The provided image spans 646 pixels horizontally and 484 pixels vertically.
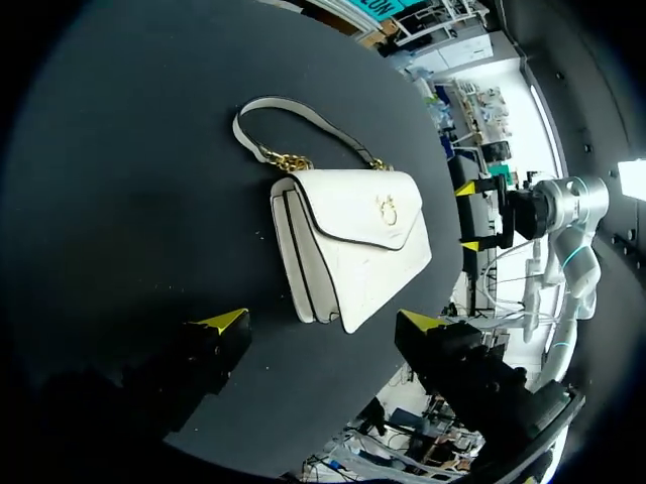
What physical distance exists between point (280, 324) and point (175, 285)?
101 mm

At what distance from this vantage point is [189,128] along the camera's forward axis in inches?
5.45

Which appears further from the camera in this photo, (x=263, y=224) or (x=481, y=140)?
(x=481, y=140)

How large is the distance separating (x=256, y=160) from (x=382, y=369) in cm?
33.6

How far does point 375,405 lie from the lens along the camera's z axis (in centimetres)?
82.5

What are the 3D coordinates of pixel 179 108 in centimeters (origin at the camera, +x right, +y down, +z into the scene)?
(-12.6, -11.6, 13.0)

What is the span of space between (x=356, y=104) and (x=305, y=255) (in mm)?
274

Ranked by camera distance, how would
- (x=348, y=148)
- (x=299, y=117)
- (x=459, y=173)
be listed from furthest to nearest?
(x=459, y=173)
(x=348, y=148)
(x=299, y=117)

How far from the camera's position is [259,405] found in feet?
0.521

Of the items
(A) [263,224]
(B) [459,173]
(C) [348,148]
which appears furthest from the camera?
(B) [459,173]

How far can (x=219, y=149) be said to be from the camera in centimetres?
15.8

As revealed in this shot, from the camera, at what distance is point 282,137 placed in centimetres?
20.1

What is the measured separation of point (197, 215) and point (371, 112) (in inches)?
13.01

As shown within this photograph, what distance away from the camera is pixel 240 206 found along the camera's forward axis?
0.561 feet

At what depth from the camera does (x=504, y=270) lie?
3.423 m

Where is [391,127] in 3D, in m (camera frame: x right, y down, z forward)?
(0.136, -0.222, 0.365)

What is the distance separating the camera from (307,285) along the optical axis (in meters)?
0.183

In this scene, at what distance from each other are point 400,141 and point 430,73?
4530 millimetres

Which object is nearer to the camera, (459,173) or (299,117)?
(299,117)

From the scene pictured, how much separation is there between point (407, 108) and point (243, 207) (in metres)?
0.512

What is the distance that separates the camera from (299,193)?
0.155 m

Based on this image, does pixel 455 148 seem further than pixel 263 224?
Yes

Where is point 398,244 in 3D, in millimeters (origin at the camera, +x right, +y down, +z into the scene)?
(81, 5, 219)
